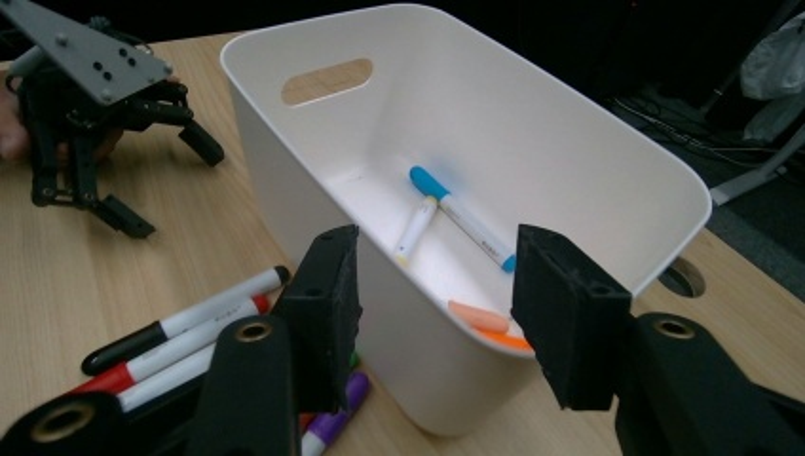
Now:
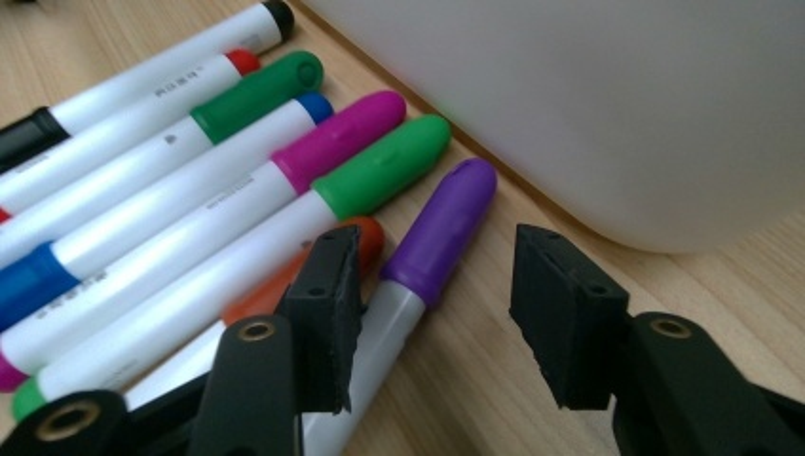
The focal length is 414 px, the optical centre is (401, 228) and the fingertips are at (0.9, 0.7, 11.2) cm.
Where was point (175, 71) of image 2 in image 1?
[225, 307]
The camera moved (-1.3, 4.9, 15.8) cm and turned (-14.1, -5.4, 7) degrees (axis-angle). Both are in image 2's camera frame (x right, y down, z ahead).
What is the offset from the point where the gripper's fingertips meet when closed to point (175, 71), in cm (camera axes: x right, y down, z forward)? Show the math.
Match in image 1: (225, 307)
Lens distortion: small
With the camera's turn undone = (225, 307) rotated by (14.1, 5.4, -7) degrees = (277, 221)
Disparity in y = 221 - 71 = 150 px
Pixels from centre = 221 - 228 = -7 px
Depth = (focal length × move down - pixels from centre × move ahead) / disparity = (414 × 4.9 - (-7) × 15.8) / 150 = (2028.6 - (-110.6)) / 150 = 2139.2 / 150 = 14.3 cm
Right of the camera = (x - centre x) × depth / focal length = (175 - 401) × 14.3 / 414 = -7.8 cm
Down from the camera = (y - centre y) × depth / focal length = (71 - 228) × 14.3 / 414 = -5.4 cm
Offset = (right, down, depth) - fingertips = (-7.8, -5.4, 14.3) - (0.9, 0.7, 11.2) = (-8.7, -6.1, 3.1) cm
Between the fingers? no
